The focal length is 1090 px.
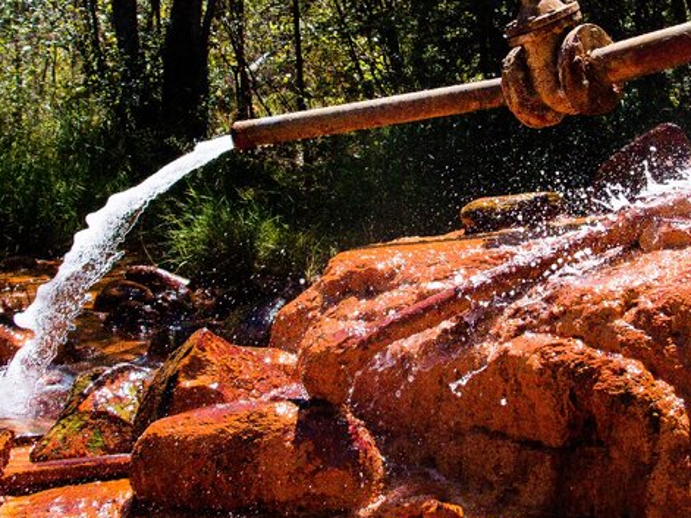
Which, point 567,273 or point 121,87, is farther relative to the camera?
point 121,87

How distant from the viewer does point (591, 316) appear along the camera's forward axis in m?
3.41

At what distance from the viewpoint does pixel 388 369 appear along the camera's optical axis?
151 inches

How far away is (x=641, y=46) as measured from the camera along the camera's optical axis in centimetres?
353

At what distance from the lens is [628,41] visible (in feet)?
11.6

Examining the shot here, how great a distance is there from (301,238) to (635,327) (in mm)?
4570

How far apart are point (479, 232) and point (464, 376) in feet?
4.12

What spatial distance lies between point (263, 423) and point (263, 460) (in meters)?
0.12

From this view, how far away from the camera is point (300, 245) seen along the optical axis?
7687mm

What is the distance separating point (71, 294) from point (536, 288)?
11.0 ft

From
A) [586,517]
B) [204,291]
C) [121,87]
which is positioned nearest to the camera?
[586,517]

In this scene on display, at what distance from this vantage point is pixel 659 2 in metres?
8.83

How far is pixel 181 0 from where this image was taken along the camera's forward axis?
10662 mm

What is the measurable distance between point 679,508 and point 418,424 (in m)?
0.95

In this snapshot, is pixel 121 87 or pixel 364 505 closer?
pixel 364 505

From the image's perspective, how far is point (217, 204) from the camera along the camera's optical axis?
842 cm

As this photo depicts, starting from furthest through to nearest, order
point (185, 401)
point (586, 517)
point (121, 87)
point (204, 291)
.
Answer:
1. point (121, 87)
2. point (204, 291)
3. point (185, 401)
4. point (586, 517)

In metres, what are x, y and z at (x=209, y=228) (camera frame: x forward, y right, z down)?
(7.86, -0.96, -0.23)

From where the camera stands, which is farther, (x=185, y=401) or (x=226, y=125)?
(x=226, y=125)

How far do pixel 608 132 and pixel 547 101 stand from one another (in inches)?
175

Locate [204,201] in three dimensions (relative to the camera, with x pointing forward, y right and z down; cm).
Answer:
(848, -107, -45)

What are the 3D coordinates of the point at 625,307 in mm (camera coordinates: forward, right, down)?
(3377, 879, 151)

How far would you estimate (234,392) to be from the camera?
4255 mm
